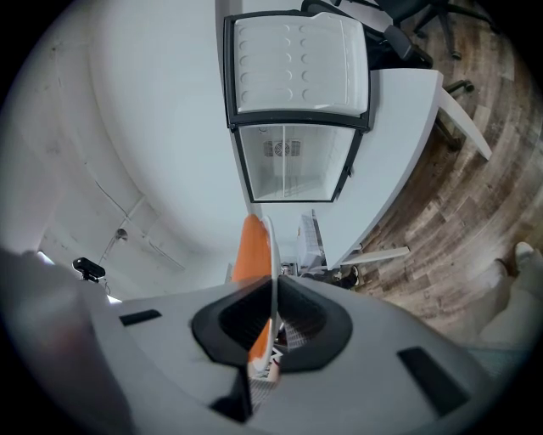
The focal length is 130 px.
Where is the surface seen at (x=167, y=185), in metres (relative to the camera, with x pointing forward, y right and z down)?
(1.252, -1.274, -0.361)

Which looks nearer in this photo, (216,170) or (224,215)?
(216,170)

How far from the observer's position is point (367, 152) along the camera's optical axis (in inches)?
14.87

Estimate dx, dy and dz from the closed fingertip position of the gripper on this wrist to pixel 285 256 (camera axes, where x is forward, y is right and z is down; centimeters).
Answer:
(263.6, 25.9, 83.7)

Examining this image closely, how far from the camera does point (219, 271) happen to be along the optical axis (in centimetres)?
240.1

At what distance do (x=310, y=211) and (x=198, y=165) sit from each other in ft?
4.843

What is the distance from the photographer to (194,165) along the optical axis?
1.086 m

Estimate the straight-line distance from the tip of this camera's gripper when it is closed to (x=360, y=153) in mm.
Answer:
560

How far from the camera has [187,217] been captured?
1701mm

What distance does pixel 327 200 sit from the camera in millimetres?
660

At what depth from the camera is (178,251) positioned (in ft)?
7.331

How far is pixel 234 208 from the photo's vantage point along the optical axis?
156.3 centimetres

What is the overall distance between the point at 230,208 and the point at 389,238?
70.51 inches

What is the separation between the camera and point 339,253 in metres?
0.630

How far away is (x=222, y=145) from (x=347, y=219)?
1.069 m

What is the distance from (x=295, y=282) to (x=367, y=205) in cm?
46.4

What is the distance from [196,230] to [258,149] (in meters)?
1.923

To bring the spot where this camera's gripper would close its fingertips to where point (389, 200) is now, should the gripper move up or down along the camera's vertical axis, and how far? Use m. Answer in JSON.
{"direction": "up", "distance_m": 0.101}

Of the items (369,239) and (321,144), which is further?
(369,239)

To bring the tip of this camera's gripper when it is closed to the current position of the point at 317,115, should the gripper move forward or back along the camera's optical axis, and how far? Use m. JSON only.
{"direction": "forward", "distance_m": 0.202}

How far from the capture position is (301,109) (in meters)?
0.300

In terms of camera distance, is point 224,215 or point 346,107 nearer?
point 346,107

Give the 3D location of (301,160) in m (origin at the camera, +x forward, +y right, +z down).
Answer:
(0.692, 0.158, -0.320)

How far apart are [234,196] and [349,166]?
3.941 feet

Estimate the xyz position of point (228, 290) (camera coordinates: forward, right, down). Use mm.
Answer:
(78, -31, 52)

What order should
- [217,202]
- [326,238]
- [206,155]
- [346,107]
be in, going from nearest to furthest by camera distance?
[346,107] → [326,238] → [206,155] → [217,202]

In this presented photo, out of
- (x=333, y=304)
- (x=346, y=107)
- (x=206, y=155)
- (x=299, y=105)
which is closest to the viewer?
(x=333, y=304)
